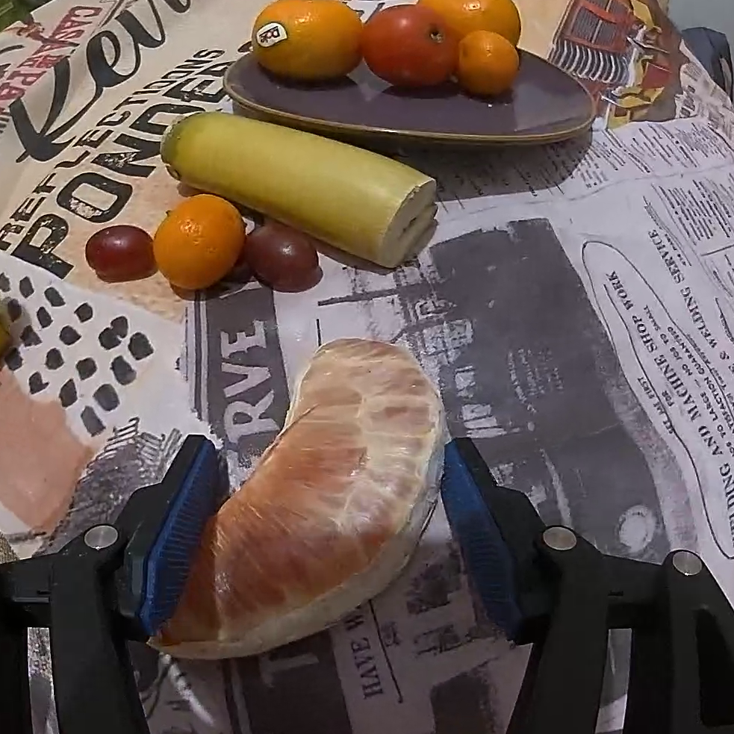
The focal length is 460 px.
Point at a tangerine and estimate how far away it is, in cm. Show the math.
Pixel: (201, 233)
Edge pixels: (162, 273), (236, 209)
Size in pixels = √((236 − 162)² + (273 − 209)²) = 98 px
True size ≈ 3.4 cm
Distance from the camera = focal length × true size ÷ size in pixels = 460 × 3.4 ÷ 98 = 16.0 cm
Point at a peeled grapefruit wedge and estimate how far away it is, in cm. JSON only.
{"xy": [330, 517], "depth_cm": 9.5}
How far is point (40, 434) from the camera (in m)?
0.132
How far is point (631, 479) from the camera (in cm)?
11.3
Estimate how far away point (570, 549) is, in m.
0.067
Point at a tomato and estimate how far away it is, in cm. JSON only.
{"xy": [409, 45], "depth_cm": 19.4}
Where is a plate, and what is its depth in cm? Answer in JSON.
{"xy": [546, 105], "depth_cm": 19.8}
